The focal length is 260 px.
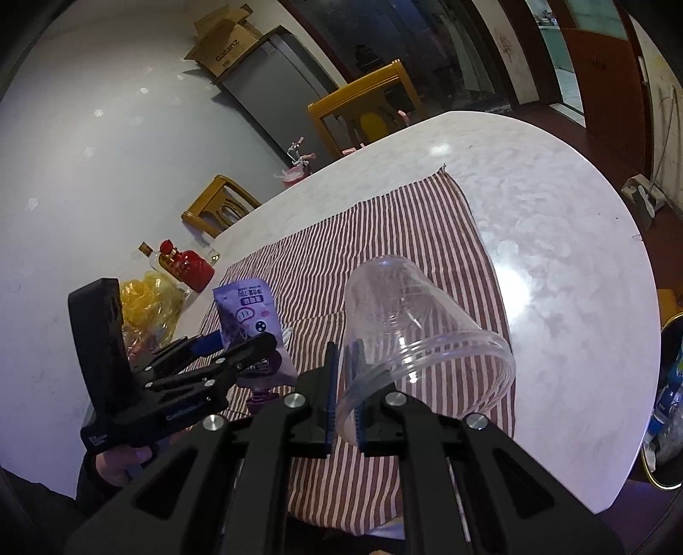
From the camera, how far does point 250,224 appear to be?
2.712 feet

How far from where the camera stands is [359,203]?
48.1 centimetres

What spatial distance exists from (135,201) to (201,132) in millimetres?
693

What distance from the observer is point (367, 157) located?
62.3 cm

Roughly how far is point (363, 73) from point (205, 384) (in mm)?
2708

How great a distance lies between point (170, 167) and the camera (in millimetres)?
1029

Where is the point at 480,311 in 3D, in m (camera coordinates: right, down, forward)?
(0.128, 0.029, 0.225)

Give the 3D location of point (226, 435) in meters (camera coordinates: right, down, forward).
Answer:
(-0.035, 0.044, 0.060)

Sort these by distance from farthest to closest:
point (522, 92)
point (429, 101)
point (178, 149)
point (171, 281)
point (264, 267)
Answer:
point (429, 101) → point (522, 92) → point (178, 149) → point (171, 281) → point (264, 267)

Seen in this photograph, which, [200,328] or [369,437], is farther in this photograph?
[200,328]

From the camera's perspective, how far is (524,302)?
20.3 centimetres

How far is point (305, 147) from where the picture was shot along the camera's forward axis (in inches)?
69.12

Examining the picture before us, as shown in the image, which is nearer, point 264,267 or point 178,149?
point 264,267

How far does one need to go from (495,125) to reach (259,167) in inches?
64.33

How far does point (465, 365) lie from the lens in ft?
0.405

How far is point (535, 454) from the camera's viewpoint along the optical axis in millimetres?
122

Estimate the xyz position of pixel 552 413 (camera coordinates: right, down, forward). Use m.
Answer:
(0.158, 0.101, 0.133)

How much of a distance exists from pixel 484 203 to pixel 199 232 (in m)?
1.247

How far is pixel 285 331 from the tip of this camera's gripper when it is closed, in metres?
0.254

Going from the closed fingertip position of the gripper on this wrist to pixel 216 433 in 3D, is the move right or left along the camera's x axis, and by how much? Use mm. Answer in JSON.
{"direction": "left", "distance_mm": 38}

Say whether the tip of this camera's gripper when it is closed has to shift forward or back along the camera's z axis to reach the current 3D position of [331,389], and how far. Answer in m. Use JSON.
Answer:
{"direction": "back", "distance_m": 0.041}

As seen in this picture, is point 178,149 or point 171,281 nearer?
point 171,281

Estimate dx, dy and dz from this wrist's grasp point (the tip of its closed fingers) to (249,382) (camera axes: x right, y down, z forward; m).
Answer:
(-0.083, 0.049, 0.070)

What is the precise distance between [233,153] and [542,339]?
1819mm

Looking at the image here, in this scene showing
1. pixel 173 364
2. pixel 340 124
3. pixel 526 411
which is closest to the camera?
pixel 526 411

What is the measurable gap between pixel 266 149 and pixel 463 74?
2.165 metres

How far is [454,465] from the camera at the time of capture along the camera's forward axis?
0.059 meters
